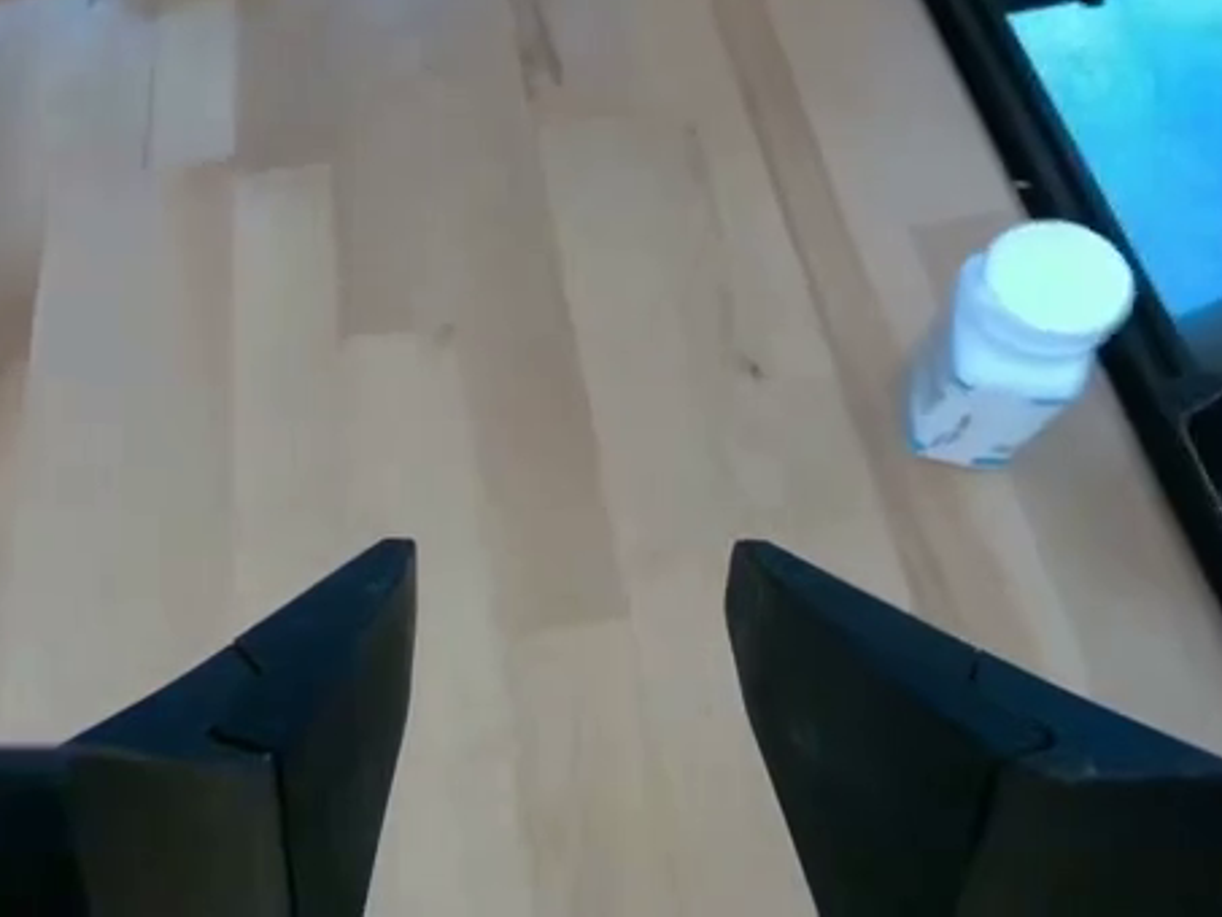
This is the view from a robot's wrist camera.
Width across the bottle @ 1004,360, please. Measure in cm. Something like 4.4 centimeters.
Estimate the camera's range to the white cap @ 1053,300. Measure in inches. About 9.7 inches from the camera.
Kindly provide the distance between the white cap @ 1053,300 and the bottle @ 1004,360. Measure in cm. Roughly 2.1 centimeters.
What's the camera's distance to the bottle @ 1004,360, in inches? That's 10.2 inches.
